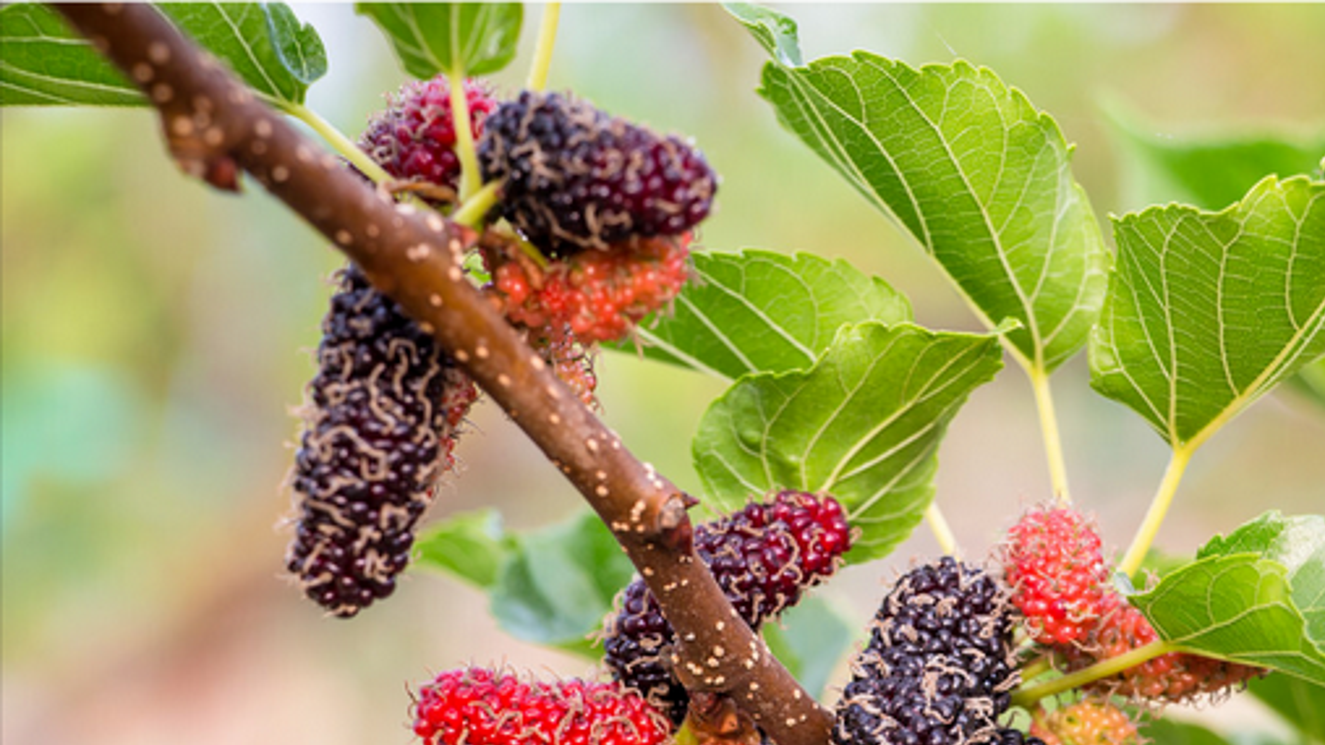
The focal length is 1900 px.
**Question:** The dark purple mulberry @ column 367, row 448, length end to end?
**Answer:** ~3 centimetres

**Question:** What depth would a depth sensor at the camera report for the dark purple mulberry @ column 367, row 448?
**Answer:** ~16 centimetres

